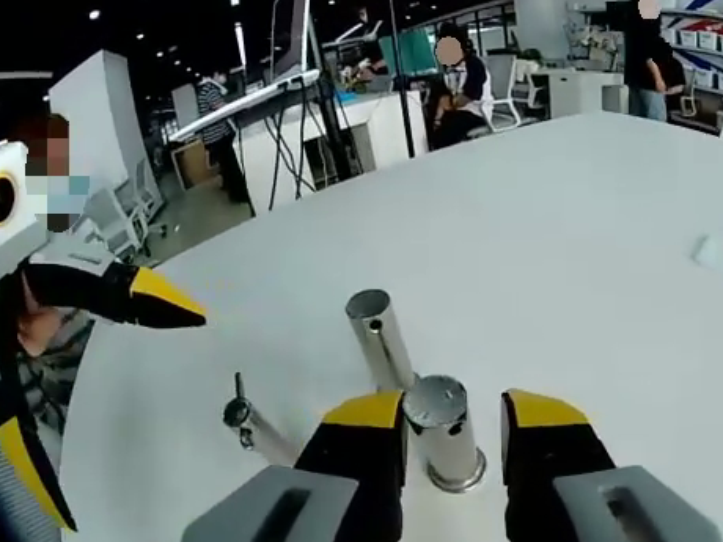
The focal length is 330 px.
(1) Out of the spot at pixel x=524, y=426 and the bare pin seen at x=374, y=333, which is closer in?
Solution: the spot at pixel x=524, y=426
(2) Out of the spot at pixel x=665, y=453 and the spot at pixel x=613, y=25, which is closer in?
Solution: the spot at pixel x=665, y=453
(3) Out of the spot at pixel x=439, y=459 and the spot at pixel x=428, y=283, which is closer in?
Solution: the spot at pixel x=439, y=459
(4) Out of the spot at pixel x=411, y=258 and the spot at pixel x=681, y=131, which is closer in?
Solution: the spot at pixel x=411, y=258
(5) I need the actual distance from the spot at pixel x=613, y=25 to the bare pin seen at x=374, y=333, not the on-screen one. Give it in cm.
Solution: approximately 400.8 cm
